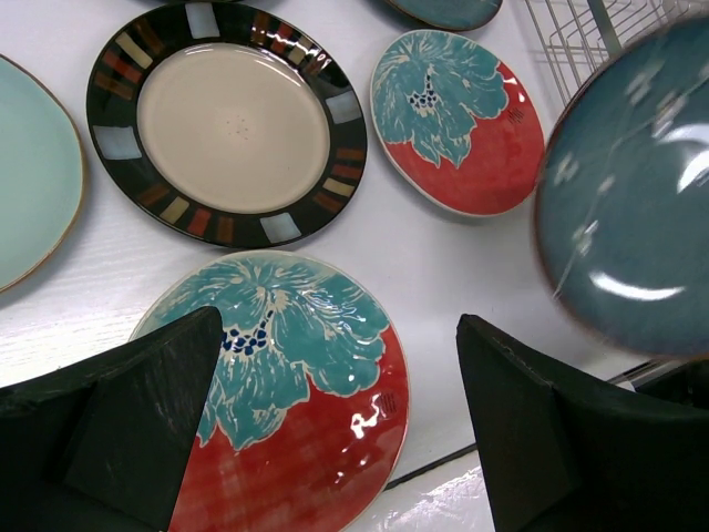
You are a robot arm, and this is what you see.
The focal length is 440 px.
Q: Going by the photo, to move the dark teal plate at <622, 215> to where the flower at <439, 82> is, would you go right or left?
A: left
Q: If the flower at <439, 82> stays put, does the dark teal plate at <622, 215> need a nudge closer to the camera or farther from the camera to meet it?
A: farther
